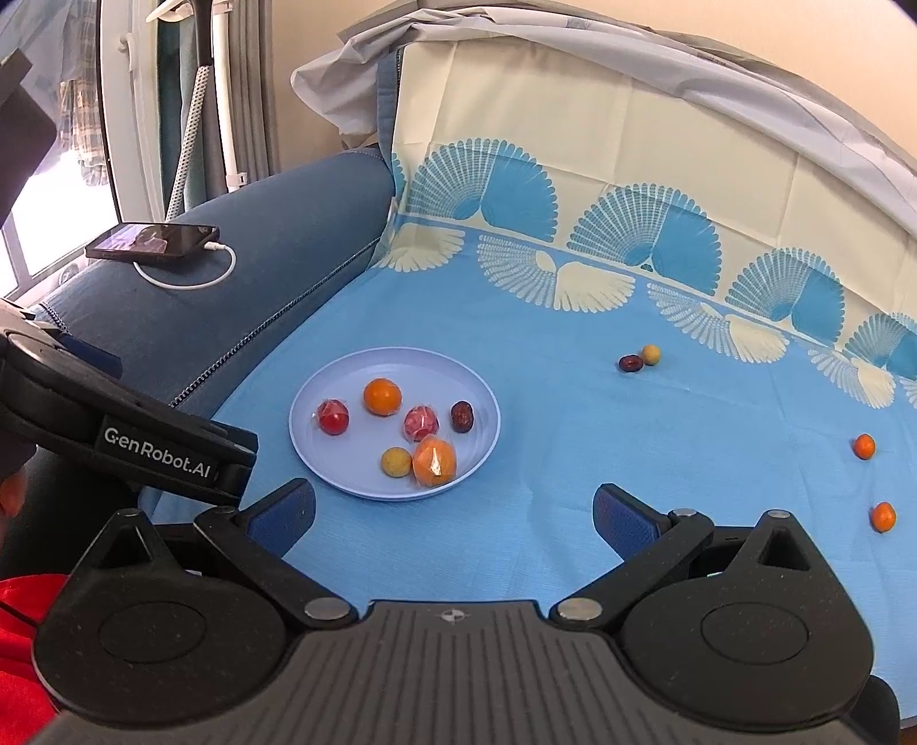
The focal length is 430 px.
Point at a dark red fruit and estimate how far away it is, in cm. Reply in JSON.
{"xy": [332, 415], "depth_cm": 39.2}
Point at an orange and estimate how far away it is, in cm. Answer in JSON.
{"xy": [380, 394], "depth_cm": 41.7}
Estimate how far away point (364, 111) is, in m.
0.71
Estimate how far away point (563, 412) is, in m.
0.46
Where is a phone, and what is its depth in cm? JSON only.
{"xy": [129, 242], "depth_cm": 34.5}
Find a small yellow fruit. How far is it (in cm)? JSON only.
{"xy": [396, 459], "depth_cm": 36.8}
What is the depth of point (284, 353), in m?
0.47
